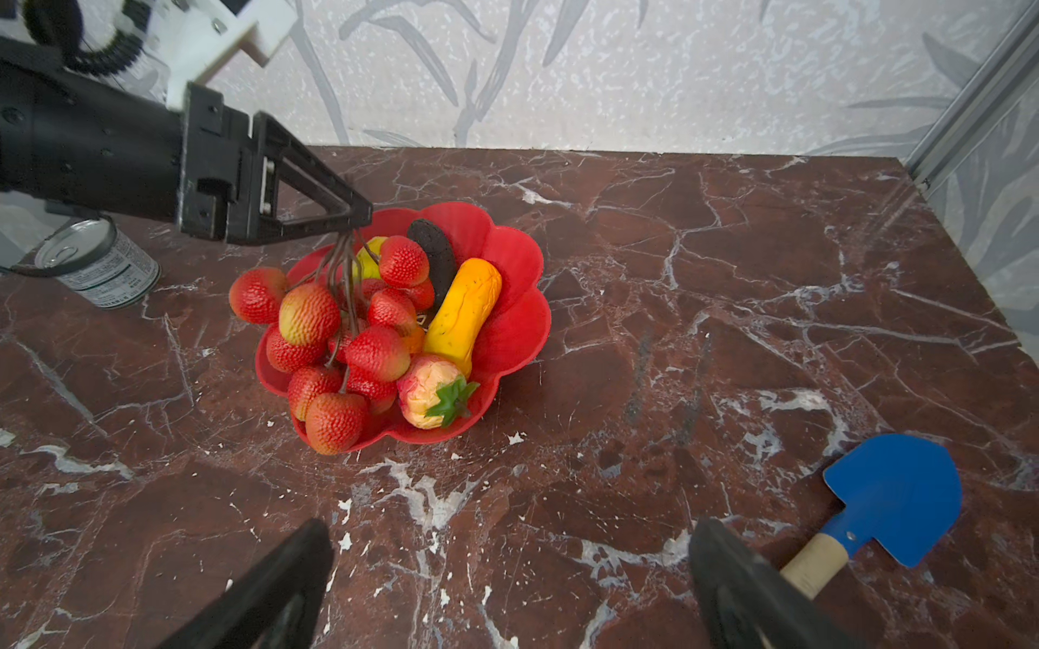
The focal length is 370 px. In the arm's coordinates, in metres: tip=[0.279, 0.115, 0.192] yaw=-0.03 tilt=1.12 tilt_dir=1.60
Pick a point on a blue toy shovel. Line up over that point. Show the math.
Blue toy shovel: pixel (893, 494)
Where the gripper would land: (533, 587)
Error right in the picture ≈ 0.246 m
Error up in the picture ≈ 0.045 m
Picture right, in the arm's axes = (cos(yaw), sin(yaw)) = (cos(-0.03), sin(-0.03)) = (1.000, -0.030)
Picture up, in the arm's axes = (-sin(yaw), cos(yaw)) = (0.030, 1.000)
Move = error right · picture right + error up · picture up = 0.246 · (1.000, -0.030) + 0.045 · (0.030, 1.000) = (0.247, 0.038) m
Goal = tip + move = (0.279, 0.115) + (0.247, 0.038) = (0.526, 0.153) m
Distance to move = √(0.247² + 0.038²) = 0.250 m
Lined up to begin with (within 0.02 m)? 0.250 ≥ 0.02, so no
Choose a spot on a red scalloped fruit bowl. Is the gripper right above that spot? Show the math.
Red scalloped fruit bowl: pixel (517, 314)
Where the gripper would land: (533, 587)
Error right in the picture ≈ -0.004 m
Error up in the picture ≈ 0.190 m
Picture right, in the arm's axes = (cos(yaw), sin(yaw)) = (cos(-0.03), sin(-0.03)) = (1.000, -0.030)
Picture up, in the arm's axes = (-sin(yaw), cos(yaw)) = (0.030, 1.000)
Move = error right · picture right + error up · picture up = -0.004 · (1.000, -0.030) + 0.190 · (0.030, 1.000) = (0.002, 0.190) m
Goal = tip + move = (0.279, 0.115) + (0.002, 0.190) = (0.281, 0.305) m
Distance to move = √(0.002² + 0.190²) = 0.190 m
Lined up (within 0.02 m)? 0.190 ≥ 0.02, so no
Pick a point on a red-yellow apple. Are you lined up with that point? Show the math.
Red-yellow apple: pixel (428, 391)
Where the gripper would land: (533, 587)
Error right in the picture ≈ -0.064 m
Error up in the picture ≈ 0.102 m
Picture right, in the arm's axes = (cos(yaw), sin(yaw)) = (cos(-0.03), sin(-0.03)) = (1.000, -0.030)
Picture up, in the arm's axes = (-sin(yaw), cos(yaw)) = (0.030, 1.000)
Move = error right · picture right + error up · picture up = -0.064 · (1.000, -0.030) + 0.102 · (0.030, 1.000) = (-0.061, 0.104) m
Goal = tip + move = (0.279, 0.115) + (-0.061, 0.104) = (0.218, 0.219) m
Distance to move = √((-0.061)² + 0.104²) = 0.121 m
Lined up (within 0.02 m)? 0.121 ≥ 0.02, so no
